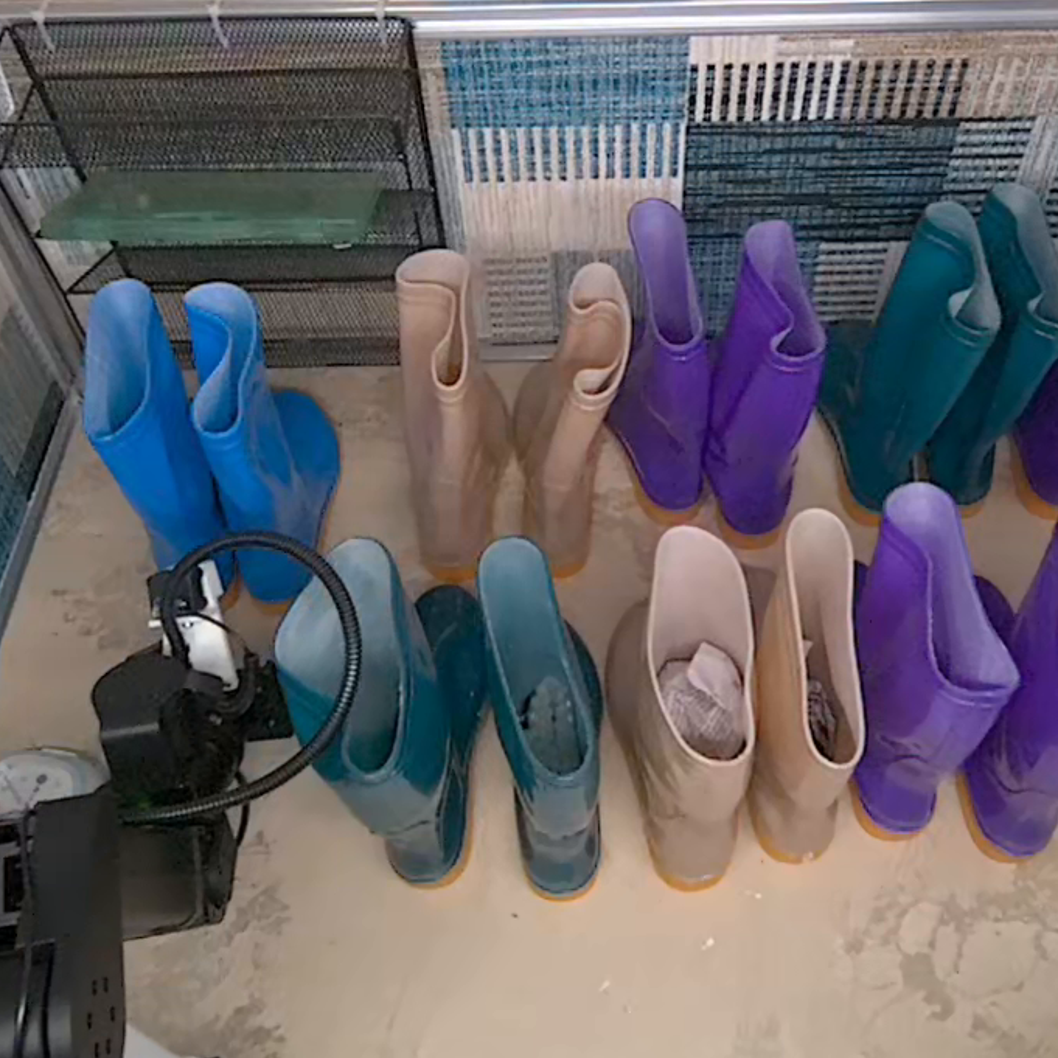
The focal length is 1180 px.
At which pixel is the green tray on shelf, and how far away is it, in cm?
(115, 207), 99.7 cm
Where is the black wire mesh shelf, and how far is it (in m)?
(292, 163), 1.096 m
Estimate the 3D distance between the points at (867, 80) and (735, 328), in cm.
27.6
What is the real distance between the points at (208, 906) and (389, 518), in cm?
44.3
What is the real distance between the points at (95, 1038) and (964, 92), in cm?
96.8
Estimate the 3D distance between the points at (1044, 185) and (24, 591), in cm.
102.4
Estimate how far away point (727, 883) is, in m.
0.882
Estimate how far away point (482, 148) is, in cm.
109.2
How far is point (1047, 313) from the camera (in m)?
0.890
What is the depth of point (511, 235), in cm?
116.2
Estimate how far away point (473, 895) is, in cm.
87.7
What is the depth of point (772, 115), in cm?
107.2
